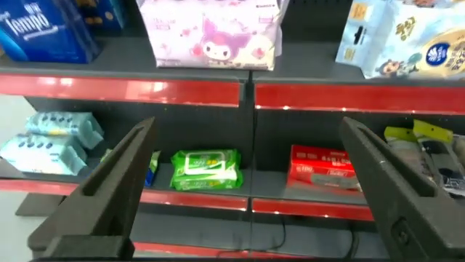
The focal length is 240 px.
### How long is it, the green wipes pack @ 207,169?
That's around 19.7 centimetres.

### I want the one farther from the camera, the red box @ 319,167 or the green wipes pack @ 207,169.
Probably the green wipes pack.

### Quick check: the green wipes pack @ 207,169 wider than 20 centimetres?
Nope.

